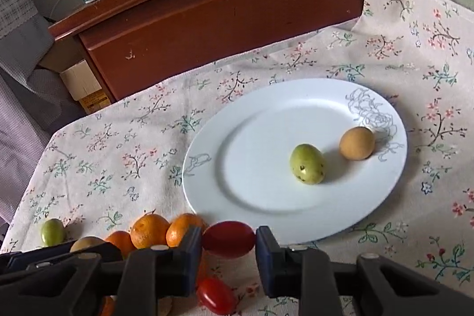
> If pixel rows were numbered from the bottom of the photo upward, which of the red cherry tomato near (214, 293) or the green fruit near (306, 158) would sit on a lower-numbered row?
the red cherry tomato
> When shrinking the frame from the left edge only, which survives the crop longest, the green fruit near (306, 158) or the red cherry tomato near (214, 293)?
the green fruit
